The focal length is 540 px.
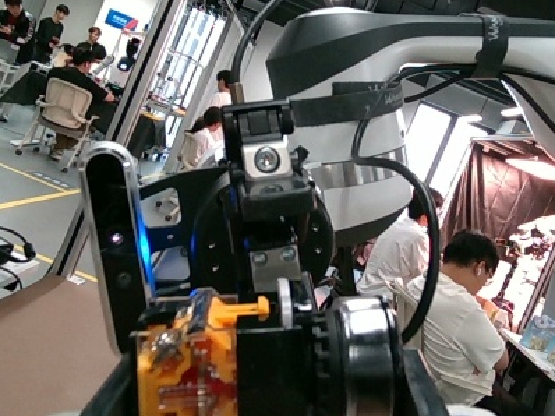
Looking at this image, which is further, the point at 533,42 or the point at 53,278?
the point at 53,278

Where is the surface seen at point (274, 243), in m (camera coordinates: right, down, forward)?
(-0.001, 0.014, 0.213)

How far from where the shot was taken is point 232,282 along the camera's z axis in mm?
235

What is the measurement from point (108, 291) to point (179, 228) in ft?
0.177

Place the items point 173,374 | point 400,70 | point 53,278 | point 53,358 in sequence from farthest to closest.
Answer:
point 53,278
point 53,358
point 400,70
point 173,374

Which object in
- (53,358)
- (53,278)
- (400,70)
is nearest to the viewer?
(400,70)

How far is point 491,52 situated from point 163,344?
1.160ft

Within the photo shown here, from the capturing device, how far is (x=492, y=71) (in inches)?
15.82

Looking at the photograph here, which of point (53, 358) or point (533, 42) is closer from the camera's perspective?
point (533, 42)

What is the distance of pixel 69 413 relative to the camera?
0.812 meters

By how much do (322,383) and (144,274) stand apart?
0.298 ft

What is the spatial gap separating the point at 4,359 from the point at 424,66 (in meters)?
0.787

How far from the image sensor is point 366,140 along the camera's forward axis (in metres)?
0.362

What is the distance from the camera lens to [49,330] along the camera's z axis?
101.2 cm

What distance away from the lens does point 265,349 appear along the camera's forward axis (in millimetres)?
129

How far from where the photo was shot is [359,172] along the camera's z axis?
1.178ft

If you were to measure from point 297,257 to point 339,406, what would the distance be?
0.091 m

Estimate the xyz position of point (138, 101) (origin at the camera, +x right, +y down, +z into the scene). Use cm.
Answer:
(-29.4, -22.8, 115.5)

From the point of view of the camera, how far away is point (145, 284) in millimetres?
197

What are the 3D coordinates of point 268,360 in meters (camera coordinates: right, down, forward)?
(-0.002, 0.035, 0.129)

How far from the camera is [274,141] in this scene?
0.209 meters

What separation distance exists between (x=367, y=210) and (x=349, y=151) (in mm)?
41

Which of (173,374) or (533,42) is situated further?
(533,42)
